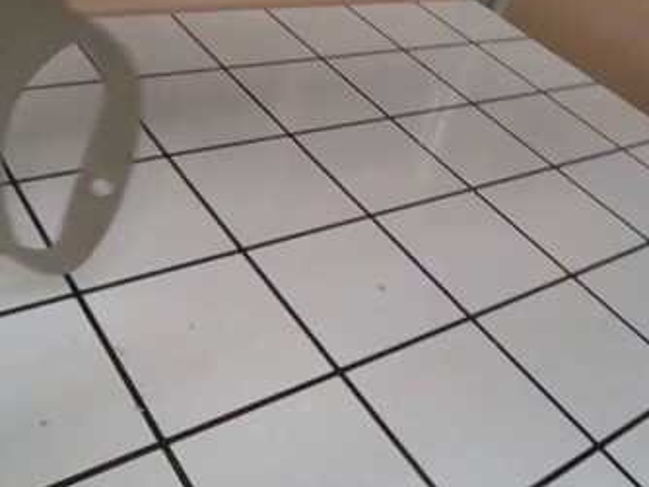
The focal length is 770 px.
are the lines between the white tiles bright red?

No, the lines between the tiles are black.

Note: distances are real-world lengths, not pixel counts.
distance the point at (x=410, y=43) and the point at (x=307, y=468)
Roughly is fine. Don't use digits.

five hundred seven millimetres

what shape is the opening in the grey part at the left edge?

elongated oval

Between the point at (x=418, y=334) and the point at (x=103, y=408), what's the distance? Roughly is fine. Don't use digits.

one hundred seventy-six millimetres

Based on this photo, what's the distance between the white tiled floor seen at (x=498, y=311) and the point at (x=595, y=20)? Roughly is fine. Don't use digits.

five hundred eighteen millimetres

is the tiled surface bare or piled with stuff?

mostly bare, just a few specks

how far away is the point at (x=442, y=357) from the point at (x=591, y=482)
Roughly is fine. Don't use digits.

ninety-eight millimetres

